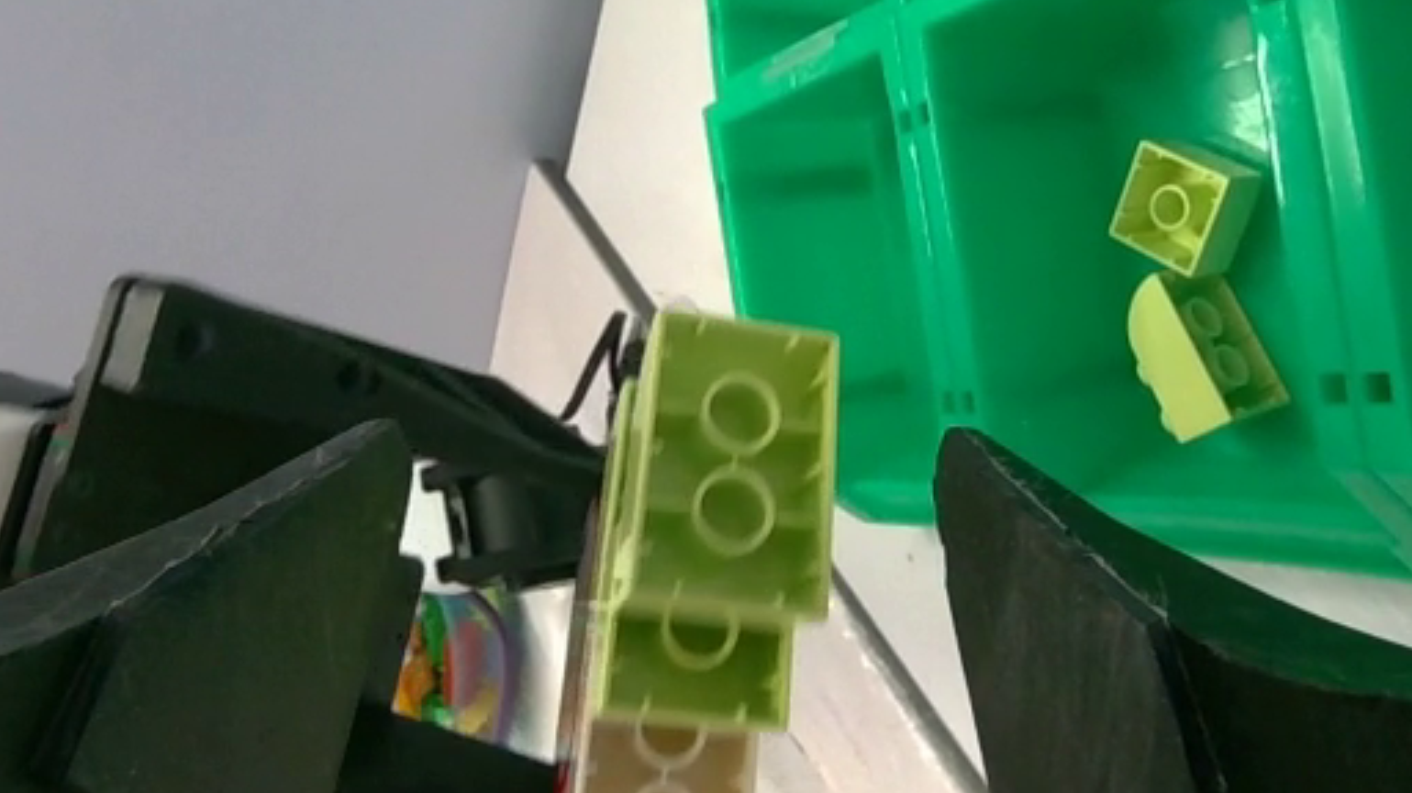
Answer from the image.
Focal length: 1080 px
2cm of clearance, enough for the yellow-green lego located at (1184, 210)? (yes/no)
No.
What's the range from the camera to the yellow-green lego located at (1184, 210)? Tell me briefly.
32cm, roughly.
